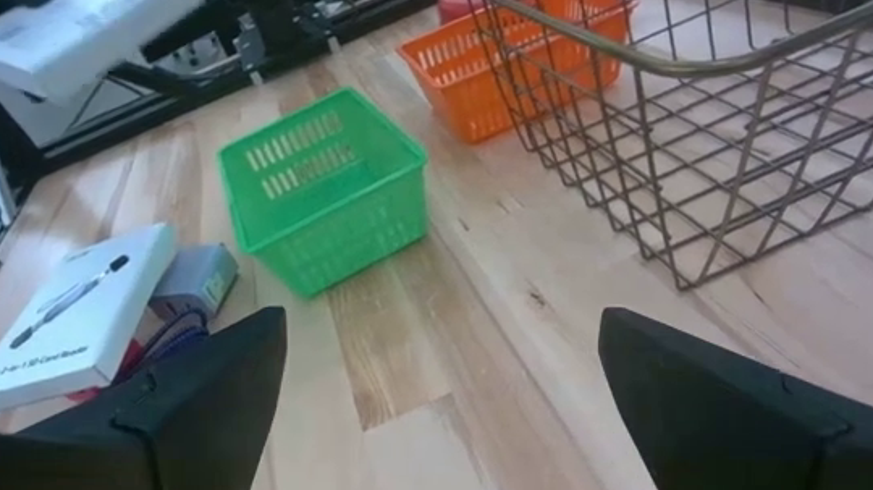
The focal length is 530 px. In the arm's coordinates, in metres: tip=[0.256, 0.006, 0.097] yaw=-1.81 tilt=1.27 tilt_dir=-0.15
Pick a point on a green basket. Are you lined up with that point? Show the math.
Green basket: pixel (322, 173)
Going straight down, the gripper lands: below the picture
Gap right in the picture: about -0.105 m
Gap up in the picture: about 0.279 m
Picture right, in the arm's axes = (cos(yaw), sin(yaw)) = (cos(-1.81), sin(-1.81)) = (-0.237, -0.972)
Picture up, in the arm's axes = (-sin(yaw), cos(yaw)) = (0.972, -0.237)
Move = gap right * picture right + gap up * picture up = -0.105 * (-0.237, -0.972) + 0.279 * (0.972, -0.237) = (0.296, 0.036) m
New position = tip + move = (0.256, 0.006) + (0.296, 0.036) = (0.552, 0.042) m
Distance to move = sqrt(0.296^2 + 0.036^2) = 0.298 m
Lined up (within 0.02 m)? 0.298 >= 0.02, so no
